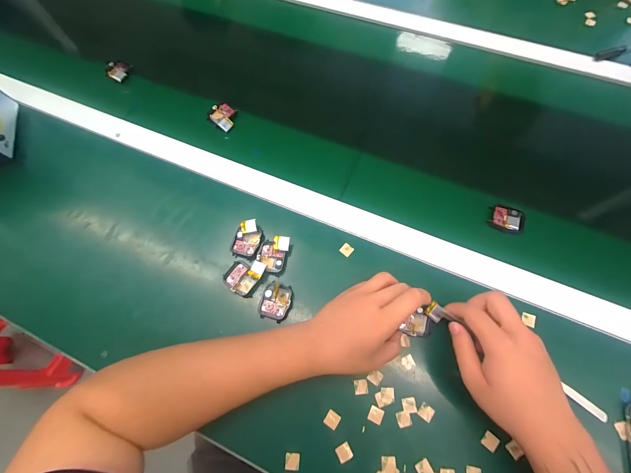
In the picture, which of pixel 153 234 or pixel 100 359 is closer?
pixel 100 359

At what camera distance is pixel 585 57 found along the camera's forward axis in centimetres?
50.6

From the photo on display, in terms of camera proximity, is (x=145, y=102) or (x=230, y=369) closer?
(x=230, y=369)

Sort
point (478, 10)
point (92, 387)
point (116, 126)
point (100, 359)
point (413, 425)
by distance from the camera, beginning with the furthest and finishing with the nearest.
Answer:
point (478, 10) → point (116, 126) → point (100, 359) → point (413, 425) → point (92, 387)

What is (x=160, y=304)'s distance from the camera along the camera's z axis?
382 mm

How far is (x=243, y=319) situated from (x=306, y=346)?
110mm

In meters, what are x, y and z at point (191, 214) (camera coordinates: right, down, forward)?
(-0.192, -0.035, 0.432)

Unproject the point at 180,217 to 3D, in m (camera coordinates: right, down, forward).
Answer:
(-0.208, -0.030, 0.430)

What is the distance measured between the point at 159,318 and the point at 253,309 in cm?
12.9

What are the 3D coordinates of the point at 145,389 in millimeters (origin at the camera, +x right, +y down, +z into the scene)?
(-169, 151, 276)

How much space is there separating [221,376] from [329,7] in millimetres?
690

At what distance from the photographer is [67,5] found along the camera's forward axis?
3.324 feet

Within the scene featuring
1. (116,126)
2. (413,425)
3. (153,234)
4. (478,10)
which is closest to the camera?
(413,425)

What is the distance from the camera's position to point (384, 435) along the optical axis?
31.6 cm

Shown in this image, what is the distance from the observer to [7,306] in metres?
0.50

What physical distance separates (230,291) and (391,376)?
229 millimetres

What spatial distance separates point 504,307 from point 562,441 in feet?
0.38

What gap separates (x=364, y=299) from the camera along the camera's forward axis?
1.022 ft

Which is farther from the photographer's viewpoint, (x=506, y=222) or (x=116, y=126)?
(x=116, y=126)

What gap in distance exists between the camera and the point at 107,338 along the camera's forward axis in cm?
37.2

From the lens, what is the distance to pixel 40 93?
50.9 cm

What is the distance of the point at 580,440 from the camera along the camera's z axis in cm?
24.4

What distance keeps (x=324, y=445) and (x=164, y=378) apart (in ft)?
0.62
